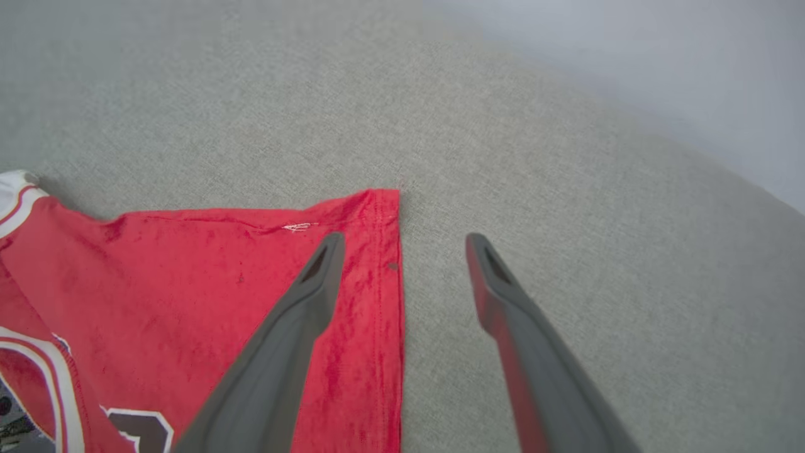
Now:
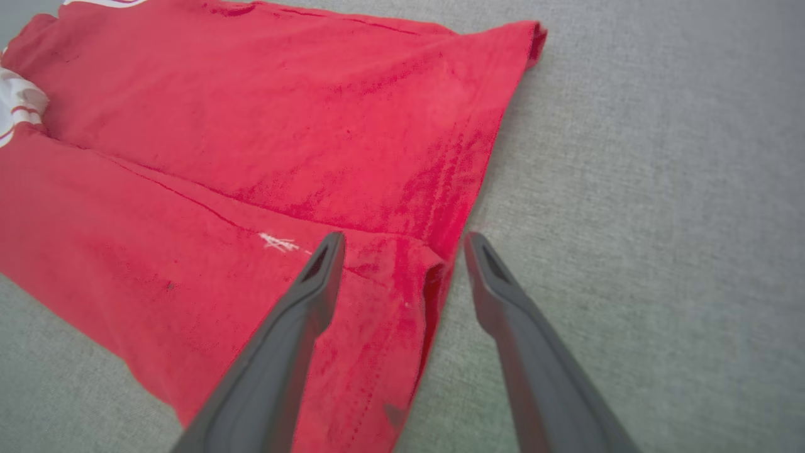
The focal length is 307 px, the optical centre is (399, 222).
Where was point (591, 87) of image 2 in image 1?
[562, 245]
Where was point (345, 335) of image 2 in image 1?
[369, 375]
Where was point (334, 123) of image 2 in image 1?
[387, 220]
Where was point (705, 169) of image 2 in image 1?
[608, 325]
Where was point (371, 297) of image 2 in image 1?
[389, 355]
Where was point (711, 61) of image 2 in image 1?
[647, 245]
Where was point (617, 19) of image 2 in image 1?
[600, 189]
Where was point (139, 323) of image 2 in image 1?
[231, 333]
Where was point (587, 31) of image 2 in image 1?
[577, 194]
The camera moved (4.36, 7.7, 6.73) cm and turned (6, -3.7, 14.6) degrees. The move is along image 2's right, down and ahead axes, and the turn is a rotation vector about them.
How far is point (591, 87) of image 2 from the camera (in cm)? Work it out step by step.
Match in image 1: (562, 245)
Lens distortion: small
Corrected for the turn = (562, 245) rotated by (-6, 3.7, -14.6) degrees = (594, 232)
Disparity in y = 232 − 87 = 145 px
Pixels from centre = 232 − 222 = 10 px
Depth = (focal length × move down − pixels from centre × move ahead) ÷ disparity = (307 × 7.7 − 10 × 6.73) ÷ 145 = (2363.9 − 67.3) ÷ 145 = 2296.6 ÷ 145 = 15.8 cm
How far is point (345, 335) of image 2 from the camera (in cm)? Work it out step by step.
Match in image 1: (369, 375)
Lens distortion: small
Corrected for the turn = (369, 375) rotated by (-6, 3.7, -14.6) degrees = (434, 417)
Disparity in x = 434 − 345 = 89 px
Pixels from centre = 434 − 399 = 35 px
Depth = (focal length × move right − pixels from centre × move ahead) ÷ disparity = (307 × 4.36 − 35 × 6.73) ÷ 89 = (1338.52 − 235.55) ÷ 89 = 1102.97 ÷ 89 = 12.4 cm
